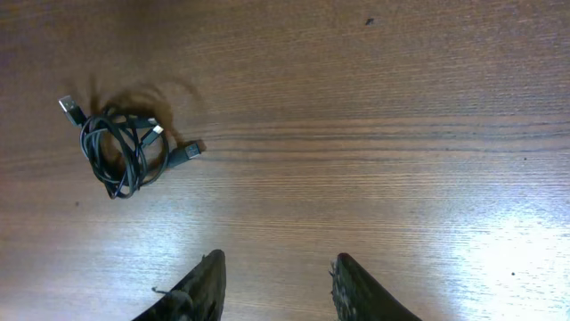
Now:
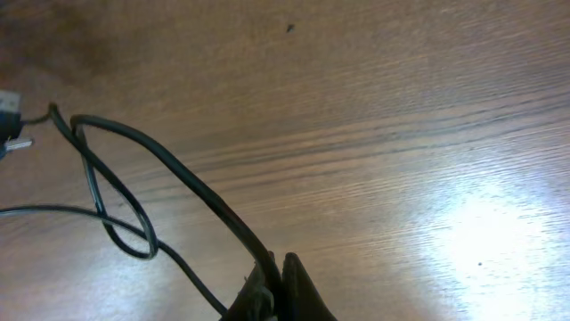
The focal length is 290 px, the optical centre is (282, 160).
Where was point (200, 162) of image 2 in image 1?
[264, 132]
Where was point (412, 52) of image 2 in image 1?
[482, 57]
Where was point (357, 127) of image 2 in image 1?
[415, 121]
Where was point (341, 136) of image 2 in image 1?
[398, 128]
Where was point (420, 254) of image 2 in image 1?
[453, 253]
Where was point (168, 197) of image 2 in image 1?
[230, 159]
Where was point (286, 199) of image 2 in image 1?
[335, 177]
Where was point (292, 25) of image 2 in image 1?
[371, 19]
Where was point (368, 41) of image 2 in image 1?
[440, 42]
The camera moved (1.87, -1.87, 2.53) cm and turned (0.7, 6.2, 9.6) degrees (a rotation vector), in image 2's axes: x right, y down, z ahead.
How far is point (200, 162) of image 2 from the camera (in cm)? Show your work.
Match in image 1: (264, 132)
Lens distortion: small
With the camera's turn undone = (264, 132) rotated by (-0.7, -6.2, -9.6) degrees = (228, 141)
Shift in x = 228 − 200 = 28 px
Pixels from centre = 228 − 282 = -54 px
Depth = (focal length × move right − pixels from centre × move ahead) ÷ shift = (290 × 1.87 − (-54) × 2.53) ÷ 28 = (542.3 − (-136.62)) ÷ 28 = 678.92 ÷ 28 = 24.2 cm
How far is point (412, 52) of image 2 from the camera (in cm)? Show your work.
Match in image 1: (482, 57)
Lens distortion: small
With the camera's turn undone = (482, 57) rotated by (-0.7, -6.2, -9.6) degrees = (420, 40)
Shift in y = 40 − 52 = -12 px
Pixels from centre = 40 − 160 = -120 px
Depth = (focal length × move down − pixels from centre × move ahead) ÷ shift = (290 × (-1.87) − (-120) × 2.53) ÷ (-12) = (-542.3 − (-303.6)) ÷ (-12) = -238.7 ÷ (-12) = 19.9 cm
